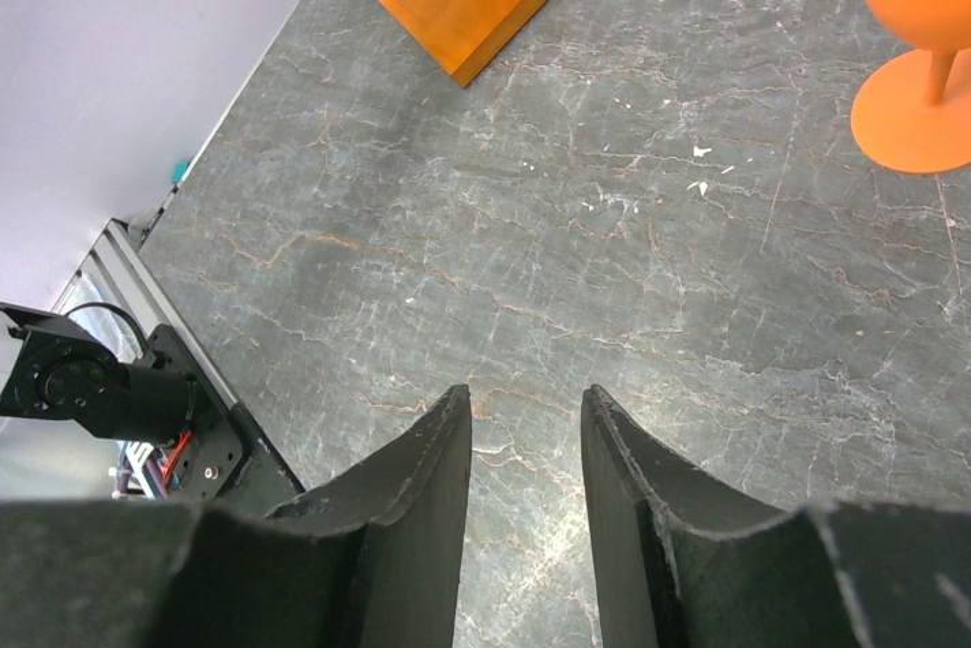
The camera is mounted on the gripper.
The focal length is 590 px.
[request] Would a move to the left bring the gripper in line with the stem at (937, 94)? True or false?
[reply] false
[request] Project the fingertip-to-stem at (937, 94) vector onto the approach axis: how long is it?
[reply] around 19.6cm
